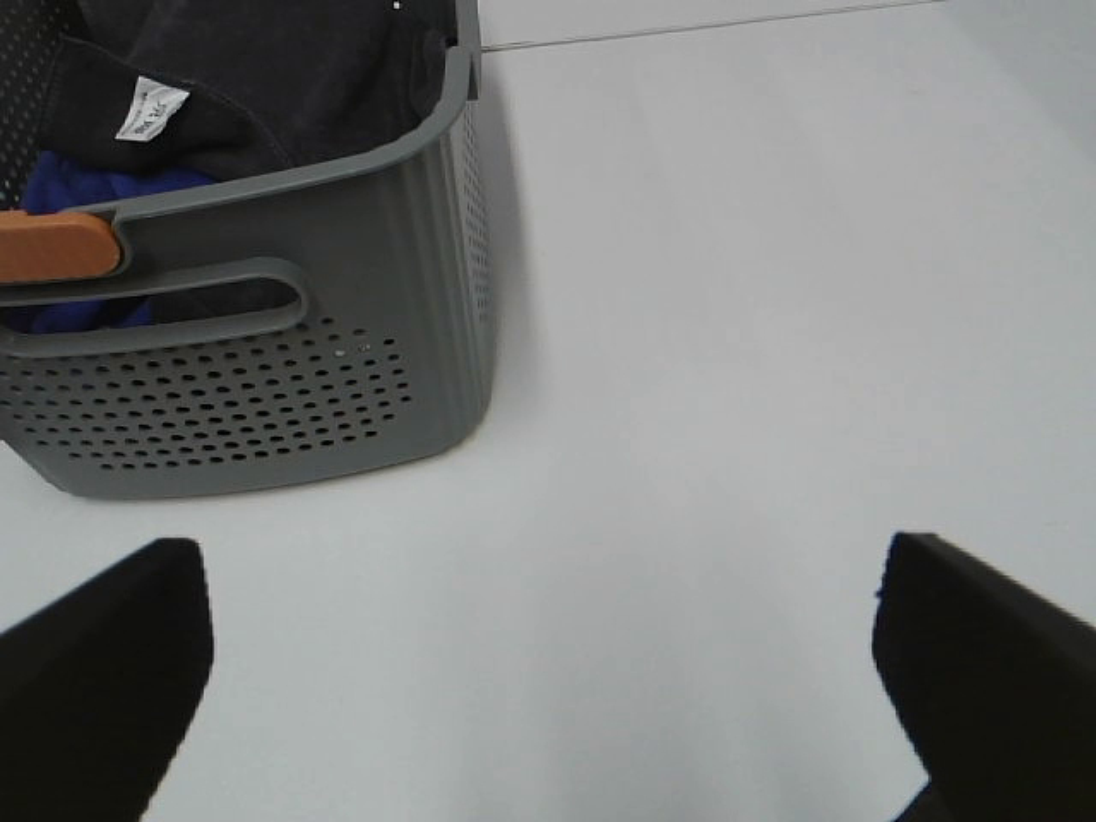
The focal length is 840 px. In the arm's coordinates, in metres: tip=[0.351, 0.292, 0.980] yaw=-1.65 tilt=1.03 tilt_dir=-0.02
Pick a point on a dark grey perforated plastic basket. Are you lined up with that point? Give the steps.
Dark grey perforated plastic basket: pixel (256, 394)
Going straight down, the gripper lands: below the image
Gap right in the image ≈ -0.134 m
Gap up in the image ≈ 0.168 m
Image right, in the arm's axes = (cos(yaw), sin(yaw)) = (cos(-1.65), sin(-1.65)) = (-0.079, -0.997)
Image up, in the arm's axes = (-sin(yaw), cos(yaw)) = (0.997, -0.079)
Move = gap right × image right + gap up × image up = -0.134 × (-0.079, -0.997) + 0.168 × (0.997, -0.079) = (0.178, 0.120) m
Target = tip + move = (0.351, 0.292) + (0.178, 0.120) = (0.529, 0.412) m
Distance to move = √(0.178² + 0.120²) = 0.215 m
Lined up (within 0.02 m)? 0.215 ≥ 0.02, so no
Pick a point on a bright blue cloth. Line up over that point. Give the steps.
Bright blue cloth: pixel (71, 190)
Going straight down, the gripper lands: below the image
Gap right in the image ≈ -0.264 m
Gap up in the image ≈ 0.309 m
Image right, in the arm's axes = (cos(yaw), sin(yaw)) = (cos(-1.65), sin(-1.65)) = (-0.079, -0.997)
Image up, in the arm's axes = (-sin(yaw), cos(yaw)) = (0.997, -0.079)
Move = gap right × image right + gap up × image up = -0.264 × (-0.079, -0.997) + 0.309 × (0.997, -0.079) = (0.329, 0.239) m
Target = tip + move = (0.351, 0.292) + (0.329, 0.239) = (0.680, 0.531) m
Distance to move = √(0.329² + 0.239²) = 0.407 m
Lined up already (within 0.02 m)? 0.407 ≥ 0.02, so no
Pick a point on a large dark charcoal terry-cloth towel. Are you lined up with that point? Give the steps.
Large dark charcoal terry-cloth towel: pixel (274, 84)
Going straight down, the gripper lands: below the image
Gap right in the image ≈ -0.159 m
Gap up in the image ≈ 0.367 m
Image right, in the arm's axes = (cos(yaw), sin(yaw)) = (cos(-1.65), sin(-1.65)) = (-0.079, -0.997)
Image up, in the arm's axes = (-sin(yaw), cos(yaw)) = (0.997, -0.079)
Move = gap right × image right + gap up × image up = -0.159 × (-0.079, -0.997) + 0.367 × (0.997, -0.079) = (0.378, 0.130) m
Target = tip + move = (0.351, 0.292) + (0.378, 0.130) = (0.729, 0.422) m
Distance to move = √(0.378² + 0.130²) = 0.400 m
Lined up (within 0.02 m)? 0.400 ≥ 0.02, so no
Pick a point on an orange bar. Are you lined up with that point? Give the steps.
Orange bar: pixel (60, 249)
Going straight down, the gripper lands: below the image
Gap right in the image ≈ -0.163 m
Gap up in the image ≈ 0.155 m
Image right, in the arm's axes = (cos(yaw), sin(yaw)) = (cos(-1.65), sin(-1.65)) = (-0.079, -0.997)
Image up, in the arm's axes = (-sin(yaw), cos(yaw)) = (0.997, -0.079)
Move = gap right × image right + gap up × image up = -0.163 × (-0.079, -0.997) + 0.155 × (0.997, -0.079) = (0.167, 0.150) m
Target = tip + move = (0.351, 0.292) + (0.167, 0.150) = (0.518, 0.442) m
Distance to move = √(0.167² + 0.150²) = 0.224 m
Lined up (within 0.02 m)? 0.224 ≥ 0.02, so no
